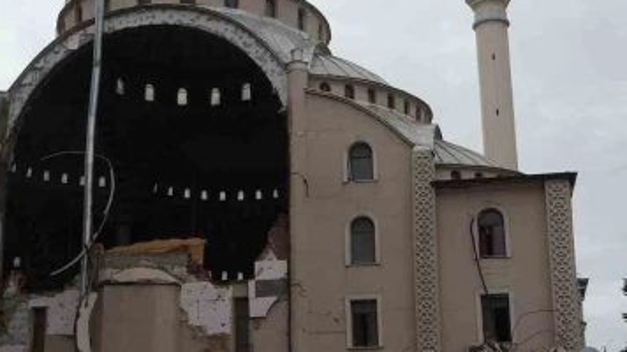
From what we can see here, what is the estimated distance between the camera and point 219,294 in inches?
988

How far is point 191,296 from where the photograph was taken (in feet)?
83.0

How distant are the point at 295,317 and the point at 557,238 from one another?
6.27m

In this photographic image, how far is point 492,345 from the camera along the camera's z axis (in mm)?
22476

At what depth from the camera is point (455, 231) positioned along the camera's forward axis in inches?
946

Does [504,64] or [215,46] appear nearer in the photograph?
[215,46]

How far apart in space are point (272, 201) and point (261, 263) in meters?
10.7

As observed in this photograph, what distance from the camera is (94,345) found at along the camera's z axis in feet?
82.6

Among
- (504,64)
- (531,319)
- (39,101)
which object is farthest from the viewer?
(504,64)

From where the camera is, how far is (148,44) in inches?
1178

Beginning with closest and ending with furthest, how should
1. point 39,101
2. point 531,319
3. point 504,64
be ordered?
point 531,319
point 39,101
point 504,64

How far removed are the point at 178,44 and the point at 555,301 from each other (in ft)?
44.2

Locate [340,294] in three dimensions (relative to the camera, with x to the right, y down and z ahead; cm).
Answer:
(63, 276, 2398)

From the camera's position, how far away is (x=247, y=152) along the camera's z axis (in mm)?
34583

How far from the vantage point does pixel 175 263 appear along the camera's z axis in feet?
84.1

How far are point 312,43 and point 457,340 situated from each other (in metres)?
13.4

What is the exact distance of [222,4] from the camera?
33020 mm

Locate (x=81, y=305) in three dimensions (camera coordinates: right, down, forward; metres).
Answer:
(-5.76, 3.22, 25.52)

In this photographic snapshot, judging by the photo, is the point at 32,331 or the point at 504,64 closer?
the point at 32,331

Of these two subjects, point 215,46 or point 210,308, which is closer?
point 210,308

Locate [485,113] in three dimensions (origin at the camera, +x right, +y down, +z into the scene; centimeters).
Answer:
(680, -248, 4092)

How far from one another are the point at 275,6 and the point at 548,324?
1545 cm

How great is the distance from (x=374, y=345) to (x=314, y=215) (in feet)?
11.1
